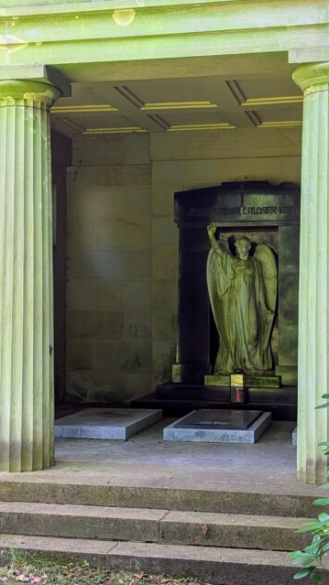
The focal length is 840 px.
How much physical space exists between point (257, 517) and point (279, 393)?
4.75 m

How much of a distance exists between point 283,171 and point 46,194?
196 inches

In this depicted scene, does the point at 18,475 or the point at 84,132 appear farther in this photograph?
the point at 84,132

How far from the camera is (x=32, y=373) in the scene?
7.94 meters

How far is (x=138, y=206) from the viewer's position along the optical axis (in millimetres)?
13142

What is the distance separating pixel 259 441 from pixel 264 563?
10.8 feet

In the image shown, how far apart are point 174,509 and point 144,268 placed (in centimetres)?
643

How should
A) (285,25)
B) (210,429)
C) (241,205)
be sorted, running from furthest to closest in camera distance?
1. (241,205)
2. (210,429)
3. (285,25)

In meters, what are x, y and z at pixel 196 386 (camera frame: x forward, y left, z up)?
(11.98, -0.46, -1.34)

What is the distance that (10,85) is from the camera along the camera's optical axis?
310 inches

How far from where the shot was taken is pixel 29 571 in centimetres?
645

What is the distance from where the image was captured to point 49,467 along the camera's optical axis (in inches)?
317

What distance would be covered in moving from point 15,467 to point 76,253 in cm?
599

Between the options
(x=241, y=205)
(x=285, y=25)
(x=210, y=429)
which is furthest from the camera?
(x=241, y=205)

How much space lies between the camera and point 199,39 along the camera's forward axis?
292 inches

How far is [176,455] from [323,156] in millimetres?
3394

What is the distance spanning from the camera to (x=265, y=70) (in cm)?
773

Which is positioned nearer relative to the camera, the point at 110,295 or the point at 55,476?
the point at 55,476

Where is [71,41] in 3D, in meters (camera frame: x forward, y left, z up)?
(7.74, 0.87, 2.33)

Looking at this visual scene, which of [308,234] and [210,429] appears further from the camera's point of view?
[210,429]

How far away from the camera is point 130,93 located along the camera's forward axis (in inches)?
409

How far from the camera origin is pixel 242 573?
6.19m

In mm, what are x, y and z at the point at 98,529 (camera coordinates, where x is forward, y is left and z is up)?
(6870, 533, -1917)
